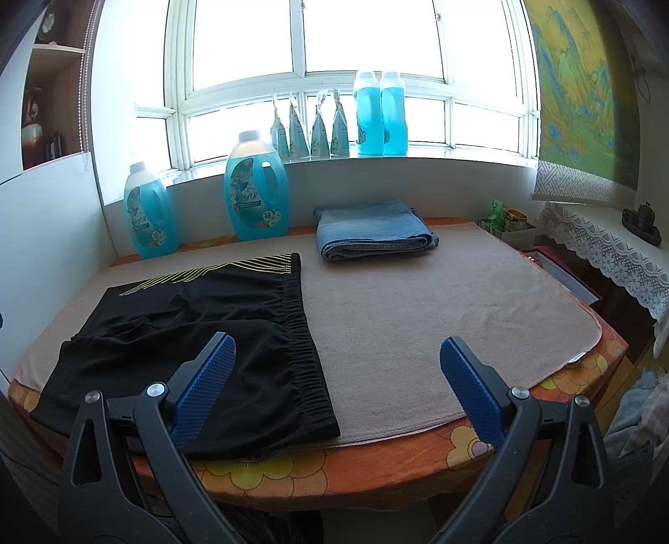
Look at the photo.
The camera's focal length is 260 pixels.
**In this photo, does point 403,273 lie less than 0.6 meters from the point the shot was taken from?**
yep

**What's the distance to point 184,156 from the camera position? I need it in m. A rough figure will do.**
Approximately 1.21 meters.

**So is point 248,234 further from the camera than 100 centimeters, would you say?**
nope

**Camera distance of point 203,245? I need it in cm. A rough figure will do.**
Point 203,245 sits about 67 centimeters away.

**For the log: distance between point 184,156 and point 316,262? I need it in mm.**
It comes to 1251 millimeters.

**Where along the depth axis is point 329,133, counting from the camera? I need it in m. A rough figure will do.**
Close to 0.77 meters.

